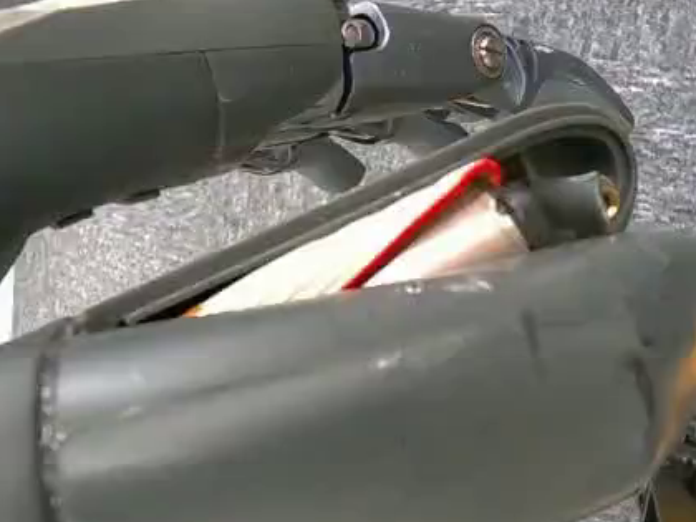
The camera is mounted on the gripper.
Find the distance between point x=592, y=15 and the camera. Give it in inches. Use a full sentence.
Seen from the camera, point x=592, y=15 lies at a depth of 21.9 in.
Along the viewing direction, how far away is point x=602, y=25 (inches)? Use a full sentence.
Point x=602, y=25 is at a depth of 21.6 in.
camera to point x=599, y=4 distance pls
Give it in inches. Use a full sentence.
The depth of point x=599, y=4 is 21.7 in.
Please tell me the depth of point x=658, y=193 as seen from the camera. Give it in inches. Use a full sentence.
Seen from the camera, point x=658, y=193 lies at a depth of 20.5 in.
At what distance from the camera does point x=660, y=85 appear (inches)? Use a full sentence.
Point x=660, y=85 sits 20.4 in from the camera.
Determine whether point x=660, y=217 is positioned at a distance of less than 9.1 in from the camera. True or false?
false
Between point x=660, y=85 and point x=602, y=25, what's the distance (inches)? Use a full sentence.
A string stretched from point x=660, y=85 to point x=602, y=25 would measure 2.8 in.
